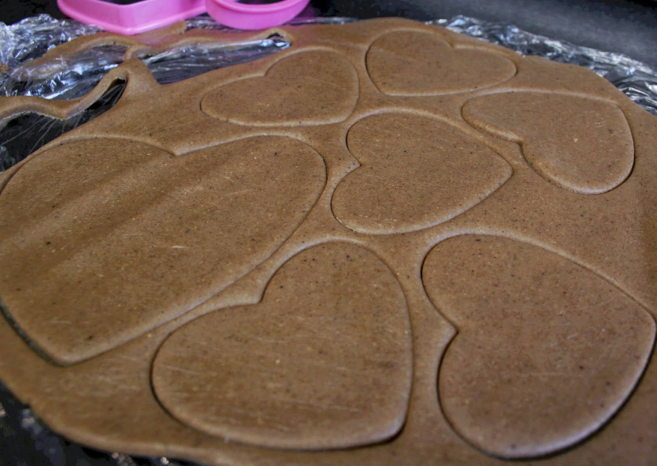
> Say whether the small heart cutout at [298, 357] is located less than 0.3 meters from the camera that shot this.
Yep.
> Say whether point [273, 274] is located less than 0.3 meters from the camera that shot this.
Yep.
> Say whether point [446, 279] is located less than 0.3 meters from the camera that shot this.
Yep.
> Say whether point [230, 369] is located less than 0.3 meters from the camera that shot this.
Yep.
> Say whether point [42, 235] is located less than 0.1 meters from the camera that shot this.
Nope.
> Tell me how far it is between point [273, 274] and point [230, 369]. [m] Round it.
0.03
